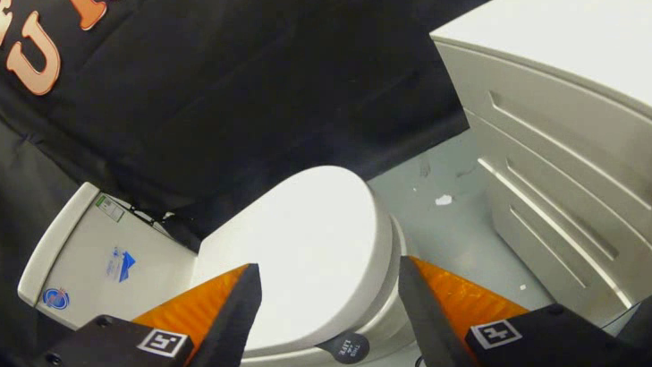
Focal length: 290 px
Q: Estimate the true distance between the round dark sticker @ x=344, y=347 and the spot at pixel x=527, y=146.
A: around 345 mm
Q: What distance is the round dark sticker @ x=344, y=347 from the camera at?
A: around 297 mm
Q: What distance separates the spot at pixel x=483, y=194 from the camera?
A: around 825 mm
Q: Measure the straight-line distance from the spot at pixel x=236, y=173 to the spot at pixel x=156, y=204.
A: around 498 mm
